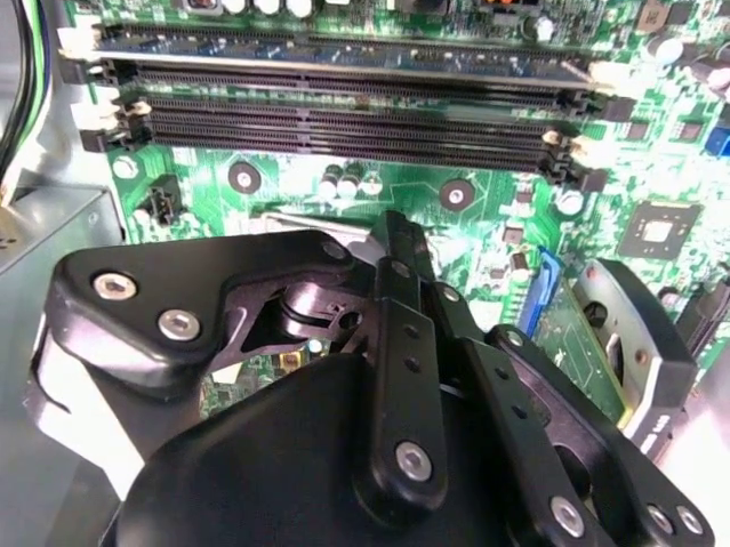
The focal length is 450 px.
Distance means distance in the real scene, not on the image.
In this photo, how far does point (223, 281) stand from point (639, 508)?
0.282ft

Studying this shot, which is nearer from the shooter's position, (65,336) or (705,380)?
(65,336)

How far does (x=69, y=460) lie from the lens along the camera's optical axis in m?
0.168

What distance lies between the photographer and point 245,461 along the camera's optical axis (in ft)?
0.198

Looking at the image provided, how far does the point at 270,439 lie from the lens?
0.214 feet

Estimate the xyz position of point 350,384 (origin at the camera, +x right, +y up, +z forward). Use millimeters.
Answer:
(-3, -20, 82)

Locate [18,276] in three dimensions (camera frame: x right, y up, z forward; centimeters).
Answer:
(-10.7, -0.1, 13.7)

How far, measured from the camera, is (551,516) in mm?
64

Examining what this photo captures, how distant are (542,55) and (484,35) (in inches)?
0.69

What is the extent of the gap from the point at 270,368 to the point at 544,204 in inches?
5.61

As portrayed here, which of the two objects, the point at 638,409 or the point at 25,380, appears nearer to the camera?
the point at 638,409

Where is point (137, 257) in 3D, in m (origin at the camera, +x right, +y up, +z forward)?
(-0.040, 0.003, 0.079)

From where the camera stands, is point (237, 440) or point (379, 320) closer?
point (237, 440)

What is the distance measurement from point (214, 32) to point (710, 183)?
16.4 cm

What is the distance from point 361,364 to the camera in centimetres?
8.8

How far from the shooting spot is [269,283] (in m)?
0.096

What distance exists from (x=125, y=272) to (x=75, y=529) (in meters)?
0.161

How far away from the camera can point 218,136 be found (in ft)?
0.489

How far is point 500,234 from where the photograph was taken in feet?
0.546

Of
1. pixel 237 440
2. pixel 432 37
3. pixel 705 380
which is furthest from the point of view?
pixel 705 380

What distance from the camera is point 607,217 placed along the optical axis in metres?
0.158

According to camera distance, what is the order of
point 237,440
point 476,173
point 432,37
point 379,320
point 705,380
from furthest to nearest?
point 705,380 → point 476,173 → point 432,37 → point 379,320 → point 237,440

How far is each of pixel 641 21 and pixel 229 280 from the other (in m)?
0.128
